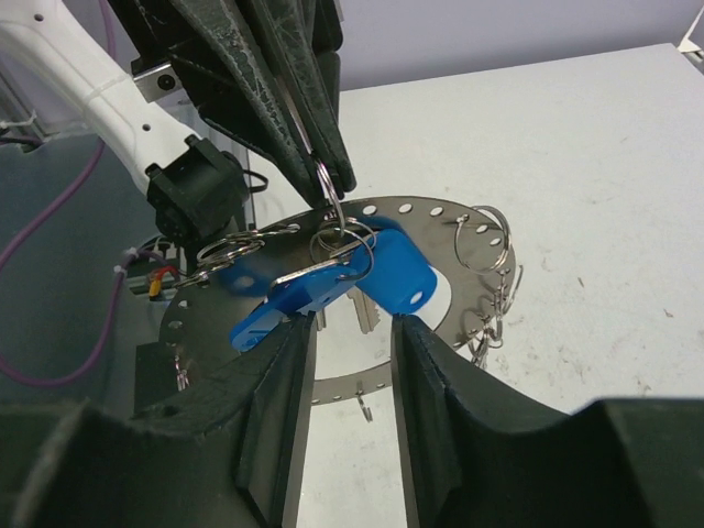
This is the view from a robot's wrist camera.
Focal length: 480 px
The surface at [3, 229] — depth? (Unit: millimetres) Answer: About 591 mm.
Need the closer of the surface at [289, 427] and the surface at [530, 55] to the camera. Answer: The surface at [289, 427].
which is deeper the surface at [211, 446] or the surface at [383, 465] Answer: The surface at [383, 465].
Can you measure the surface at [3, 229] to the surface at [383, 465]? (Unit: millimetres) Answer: About 535 mm.
